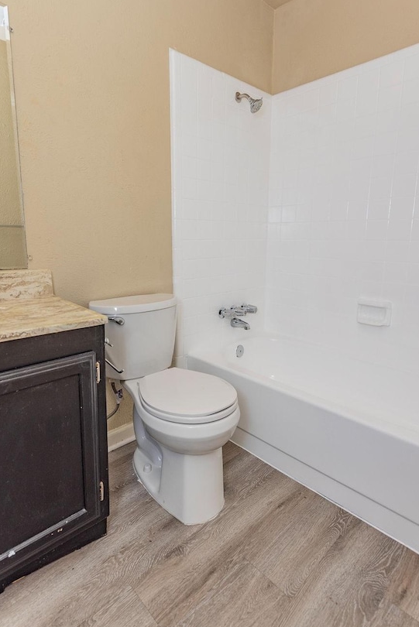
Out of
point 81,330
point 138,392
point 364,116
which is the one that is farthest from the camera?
point 364,116

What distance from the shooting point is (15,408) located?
3.32ft

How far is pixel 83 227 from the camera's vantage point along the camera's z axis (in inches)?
62.3

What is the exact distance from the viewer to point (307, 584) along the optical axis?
1.21 metres

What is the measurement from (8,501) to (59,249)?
3.14ft

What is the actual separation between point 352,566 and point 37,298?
5.01 feet

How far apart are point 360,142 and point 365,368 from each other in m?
1.29

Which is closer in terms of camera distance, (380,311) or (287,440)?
(287,440)

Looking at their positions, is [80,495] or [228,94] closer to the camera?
[80,495]

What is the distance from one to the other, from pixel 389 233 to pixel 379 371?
0.76m

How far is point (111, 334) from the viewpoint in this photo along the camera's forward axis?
157cm

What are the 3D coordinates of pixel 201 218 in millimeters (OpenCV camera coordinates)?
(-48, -570, 2070)

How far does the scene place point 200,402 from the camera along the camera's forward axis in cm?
139

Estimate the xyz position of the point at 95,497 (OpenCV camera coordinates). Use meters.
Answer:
(-0.40, 0.64, 1.27)

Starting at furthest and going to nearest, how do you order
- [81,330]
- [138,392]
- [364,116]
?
[364,116]
[138,392]
[81,330]

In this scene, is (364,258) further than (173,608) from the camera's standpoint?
Yes

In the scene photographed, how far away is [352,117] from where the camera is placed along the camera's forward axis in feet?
6.45

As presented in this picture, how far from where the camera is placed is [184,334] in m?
2.11

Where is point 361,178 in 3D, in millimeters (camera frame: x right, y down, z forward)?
(861, -772, 1979)

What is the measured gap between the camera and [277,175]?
2.39 m

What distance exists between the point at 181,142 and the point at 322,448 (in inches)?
65.9

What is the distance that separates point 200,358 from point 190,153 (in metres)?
1.17

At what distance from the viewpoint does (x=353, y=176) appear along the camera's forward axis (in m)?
2.01
